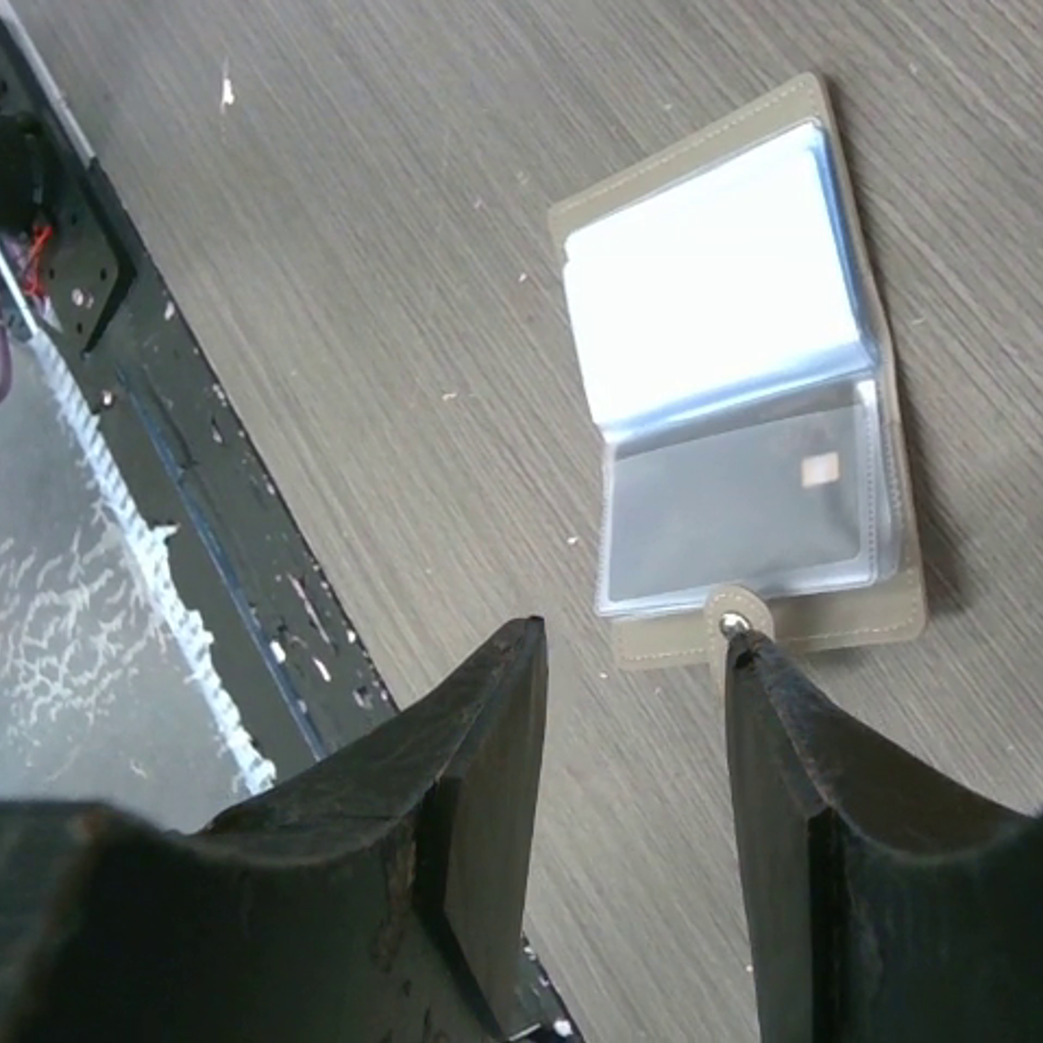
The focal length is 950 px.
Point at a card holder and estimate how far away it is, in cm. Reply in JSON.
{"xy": [721, 430], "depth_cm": 28.2}
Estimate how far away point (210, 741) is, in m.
0.490
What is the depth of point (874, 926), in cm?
5.5
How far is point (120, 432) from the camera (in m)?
0.501
